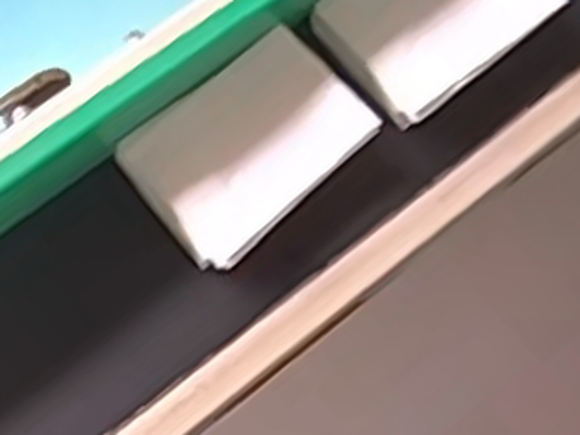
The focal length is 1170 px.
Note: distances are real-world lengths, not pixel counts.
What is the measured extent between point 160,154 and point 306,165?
2.65 inches

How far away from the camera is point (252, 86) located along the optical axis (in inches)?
21.71

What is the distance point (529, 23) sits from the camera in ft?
1.902

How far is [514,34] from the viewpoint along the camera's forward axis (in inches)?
22.68

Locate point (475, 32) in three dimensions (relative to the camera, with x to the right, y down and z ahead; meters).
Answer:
(0.089, -0.090, 0.575)

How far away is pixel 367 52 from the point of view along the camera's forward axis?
22.39 inches

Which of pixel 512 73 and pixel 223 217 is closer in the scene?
pixel 223 217

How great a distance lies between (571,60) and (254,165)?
184 mm

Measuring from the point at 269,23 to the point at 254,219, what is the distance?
10.2 cm

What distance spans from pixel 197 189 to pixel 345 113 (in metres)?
0.078

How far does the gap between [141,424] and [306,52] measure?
0.188 meters

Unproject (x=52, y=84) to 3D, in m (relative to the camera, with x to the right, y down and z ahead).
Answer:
(-0.129, -0.073, 0.628)

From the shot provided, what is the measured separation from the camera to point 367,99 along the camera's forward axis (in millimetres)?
570

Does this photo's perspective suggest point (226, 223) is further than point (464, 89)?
No

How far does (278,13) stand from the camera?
572mm

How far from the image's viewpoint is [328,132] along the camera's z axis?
0.544 metres

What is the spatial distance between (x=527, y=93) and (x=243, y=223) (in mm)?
176

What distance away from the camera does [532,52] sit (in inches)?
23.87

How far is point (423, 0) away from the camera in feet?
1.900

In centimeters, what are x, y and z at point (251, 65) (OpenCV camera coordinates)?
(-1.8, -7.2, 55.3)
